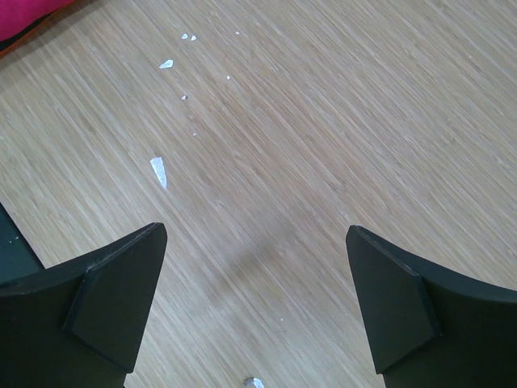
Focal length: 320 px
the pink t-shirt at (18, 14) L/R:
left
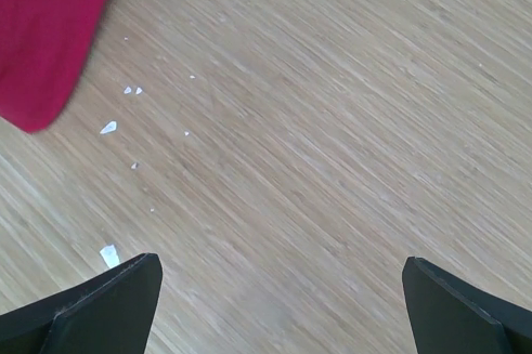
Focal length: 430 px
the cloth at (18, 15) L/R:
left
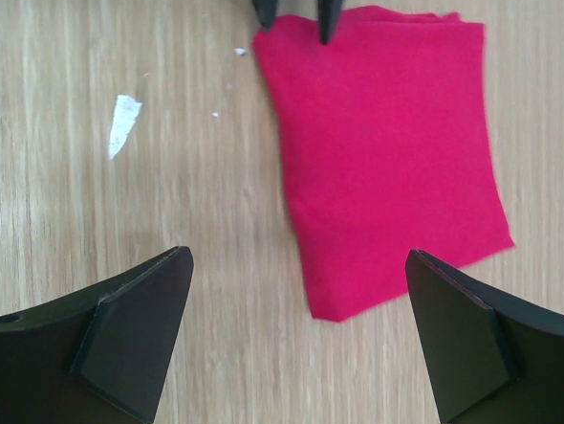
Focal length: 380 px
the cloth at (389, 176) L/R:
right
